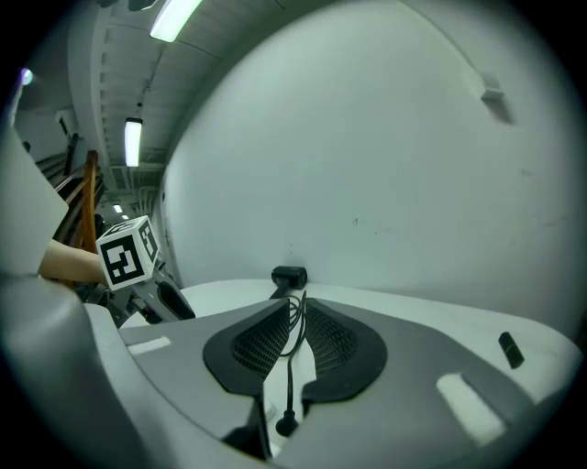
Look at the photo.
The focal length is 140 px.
Please report the distance between the lens and point (x=333, y=194).
[a] 26 cm
[b] 42 cm
[c] 69 cm
[d] 16 cm
[b]
Which is farther out, point (x=373, y=231) or point (x=262, y=269)?
[a] point (x=373, y=231)
[b] point (x=262, y=269)
[b]
What's the z-distance of point (x=332, y=291) from the camera?
[a] 42 cm
[b] 77 cm
[c] 256 cm
[d] 140 cm
[a]
